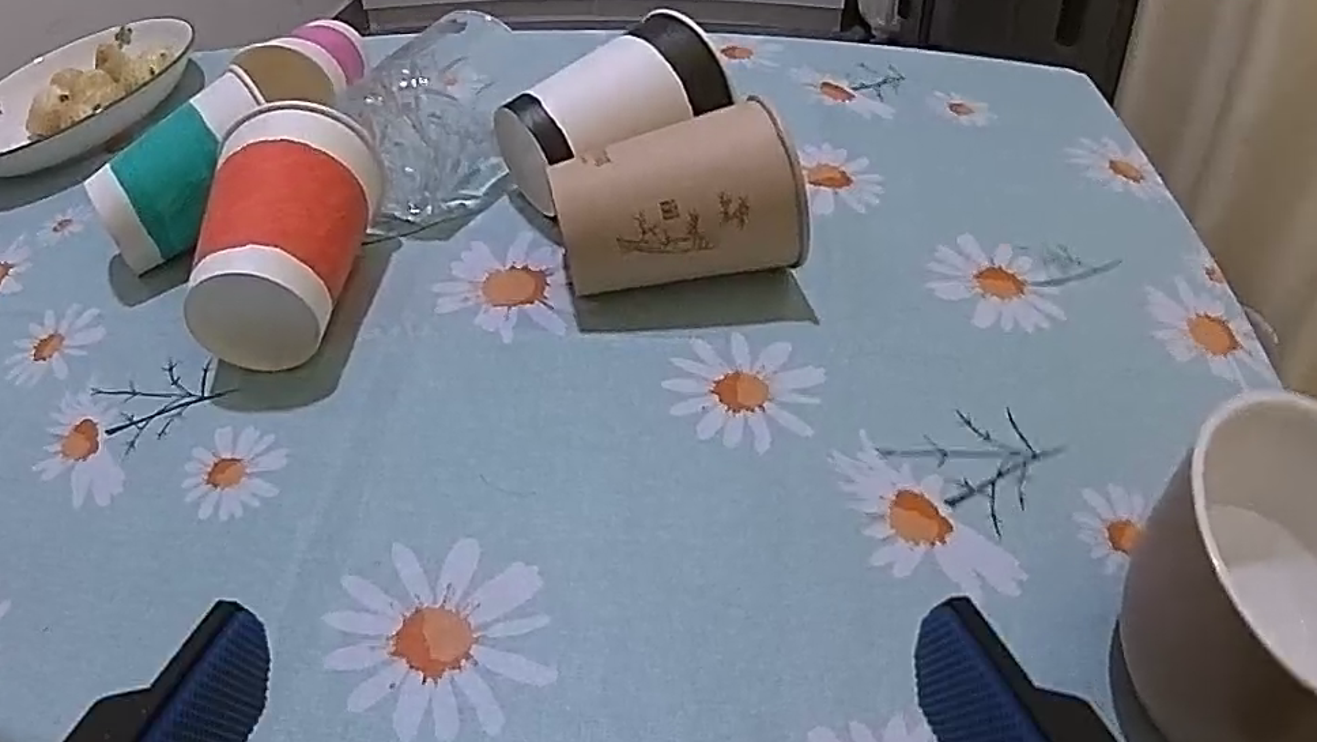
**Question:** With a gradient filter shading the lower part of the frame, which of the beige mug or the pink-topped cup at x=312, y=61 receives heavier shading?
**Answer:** the beige mug

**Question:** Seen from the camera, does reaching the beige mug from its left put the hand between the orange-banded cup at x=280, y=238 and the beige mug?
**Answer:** yes

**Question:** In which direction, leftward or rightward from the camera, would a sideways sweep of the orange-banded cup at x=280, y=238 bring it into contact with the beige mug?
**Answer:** rightward

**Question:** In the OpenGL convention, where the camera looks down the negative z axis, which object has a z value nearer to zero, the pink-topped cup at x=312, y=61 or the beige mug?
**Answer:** the beige mug

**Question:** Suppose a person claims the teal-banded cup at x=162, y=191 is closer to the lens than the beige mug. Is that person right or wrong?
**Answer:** wrong

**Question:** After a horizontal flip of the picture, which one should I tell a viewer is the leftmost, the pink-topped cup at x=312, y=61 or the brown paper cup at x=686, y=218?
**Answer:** the brown paper cup

